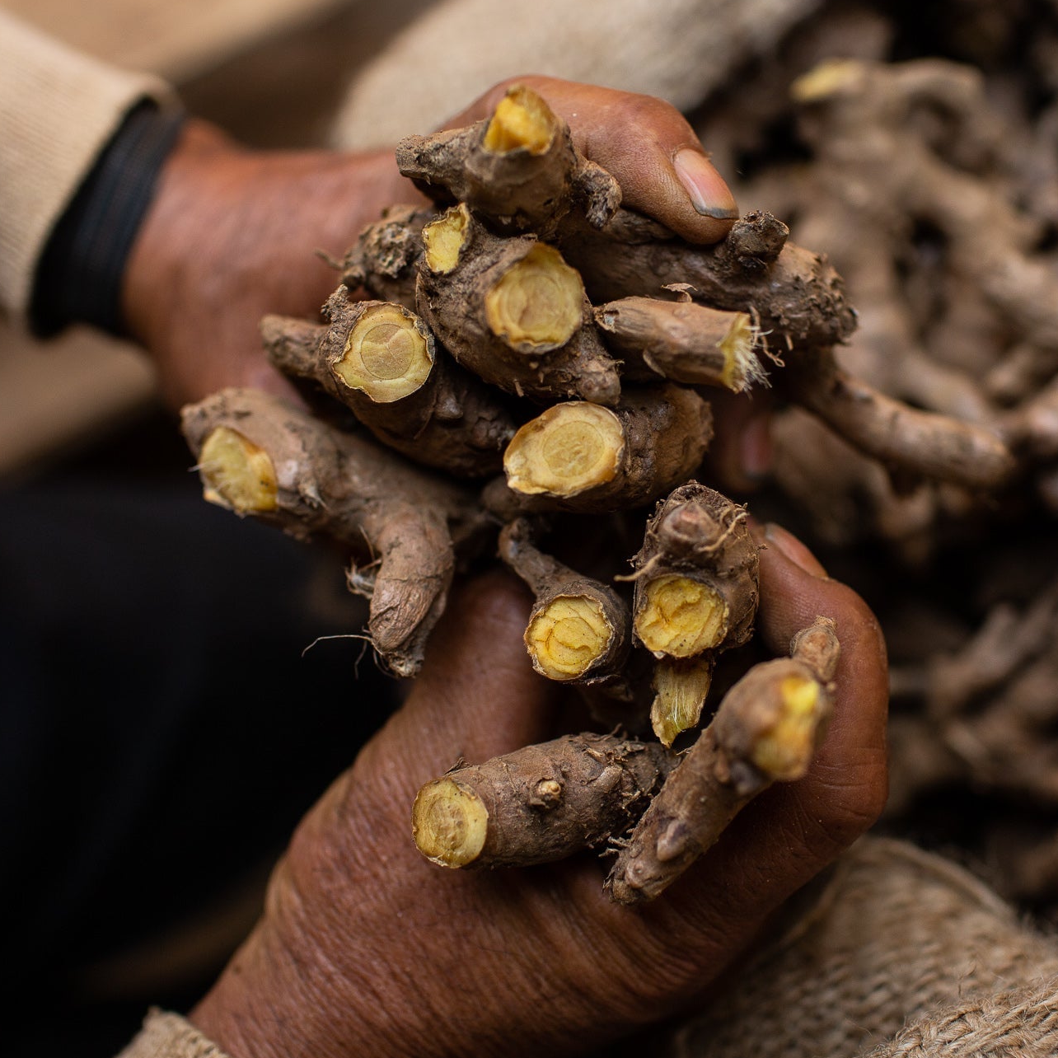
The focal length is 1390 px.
Would the black wristband go between two walls 0.008 m apart? Yes or no?
No
How long is the black wristband? Give it in m.
0.070 m
